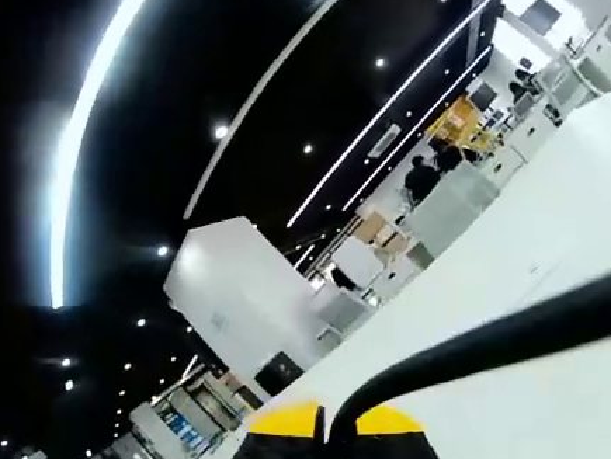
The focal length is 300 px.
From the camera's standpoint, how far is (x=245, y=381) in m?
3.081

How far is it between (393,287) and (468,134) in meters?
1.448

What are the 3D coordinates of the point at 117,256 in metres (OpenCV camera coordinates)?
(-2.126, 0.243, 2.843)

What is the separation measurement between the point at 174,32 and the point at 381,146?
3.603m

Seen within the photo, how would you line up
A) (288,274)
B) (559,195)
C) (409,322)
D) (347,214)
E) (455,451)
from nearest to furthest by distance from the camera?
(455,451) < (559,195) < (409,322) < (288,274) < (347,214)

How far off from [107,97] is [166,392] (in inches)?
184.06

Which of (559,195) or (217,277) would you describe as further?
(217,277)

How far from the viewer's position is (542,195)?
41.8cm

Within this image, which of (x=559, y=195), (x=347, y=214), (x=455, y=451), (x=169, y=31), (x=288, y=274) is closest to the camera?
(x=455, y=451)

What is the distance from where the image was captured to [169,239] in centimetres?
341.8

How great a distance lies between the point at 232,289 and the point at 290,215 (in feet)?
7.185

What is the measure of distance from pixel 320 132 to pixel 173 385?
15.504 feet

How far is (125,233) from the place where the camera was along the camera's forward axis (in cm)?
277.5

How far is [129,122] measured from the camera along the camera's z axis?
201.7cm

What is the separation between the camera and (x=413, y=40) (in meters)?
3.757

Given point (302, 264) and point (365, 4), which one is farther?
point (302, 264)

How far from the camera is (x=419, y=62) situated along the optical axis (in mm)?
4392

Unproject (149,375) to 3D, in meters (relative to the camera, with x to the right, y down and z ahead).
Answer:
(-2.776, 2.425, 4.171)

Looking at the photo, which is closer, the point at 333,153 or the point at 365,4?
the point at 365,4

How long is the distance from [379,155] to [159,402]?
230.05 inches

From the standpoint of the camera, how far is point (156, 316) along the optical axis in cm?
366.8

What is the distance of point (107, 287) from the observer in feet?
9.687

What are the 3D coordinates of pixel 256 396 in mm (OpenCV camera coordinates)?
(-645, 2021, 3183)
